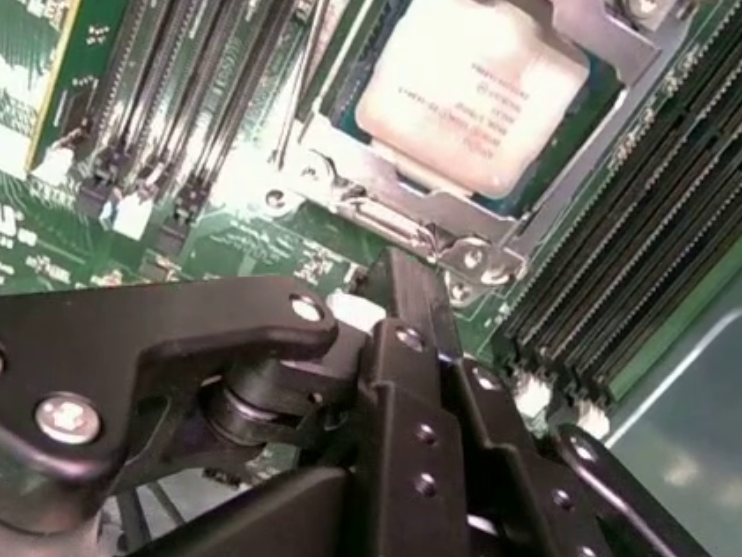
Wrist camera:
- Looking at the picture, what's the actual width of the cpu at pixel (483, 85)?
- around 44 mm
